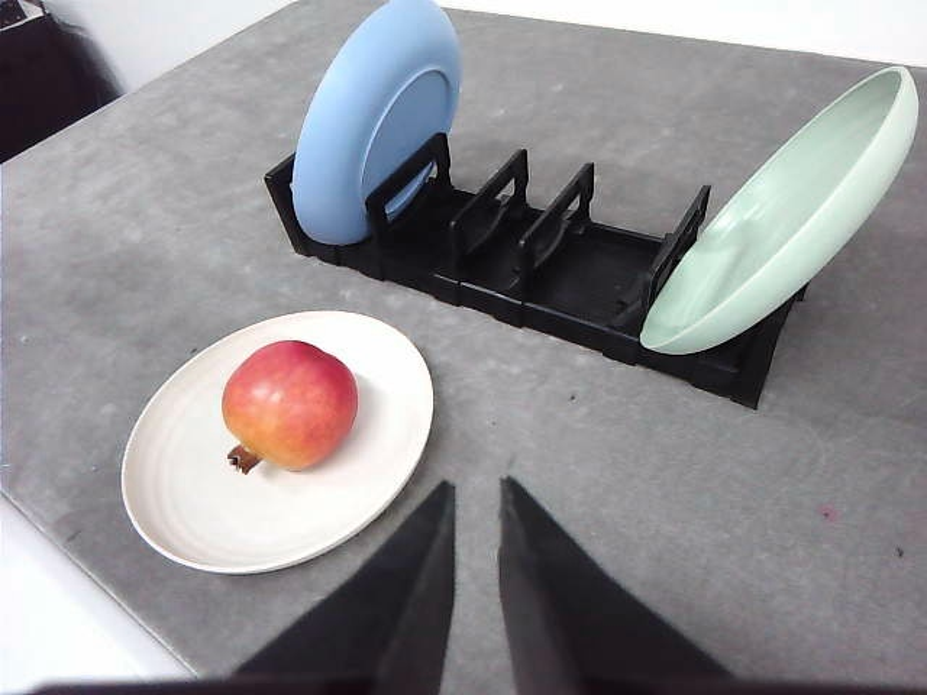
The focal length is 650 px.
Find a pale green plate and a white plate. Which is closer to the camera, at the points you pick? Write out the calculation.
Pale green plate: pixel (726, 300), depth ≈ 31.7 cm
White plate: pixel (210, 517), depth ≈ 39.9 cm
Depths: 31.7 < 39.9
Closer to the camera: pale green plate
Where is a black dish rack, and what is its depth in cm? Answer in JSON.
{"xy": [574, 278], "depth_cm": 50.3}
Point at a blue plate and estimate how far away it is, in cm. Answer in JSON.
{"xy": [387, 90], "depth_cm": 44.0}
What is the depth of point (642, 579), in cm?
34.9
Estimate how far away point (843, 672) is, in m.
0.306
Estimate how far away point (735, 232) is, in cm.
46.1
